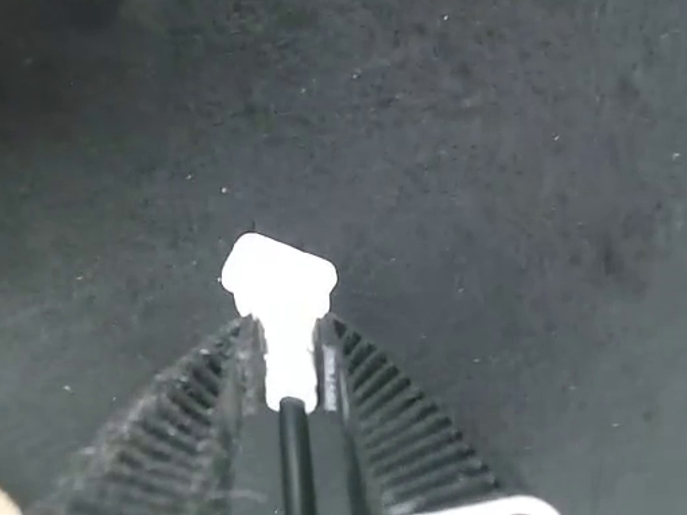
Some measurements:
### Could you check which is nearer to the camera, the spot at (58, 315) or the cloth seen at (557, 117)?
The nearer one is the spot at (58, 315).

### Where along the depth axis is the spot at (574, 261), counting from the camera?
Depth: 25.2 cm.

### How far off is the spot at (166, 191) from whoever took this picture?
Roughly 19.8 cm.

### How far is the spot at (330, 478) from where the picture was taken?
About 23.5 cm from the camera.

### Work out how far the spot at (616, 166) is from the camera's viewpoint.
Looks like 24.6 cm.

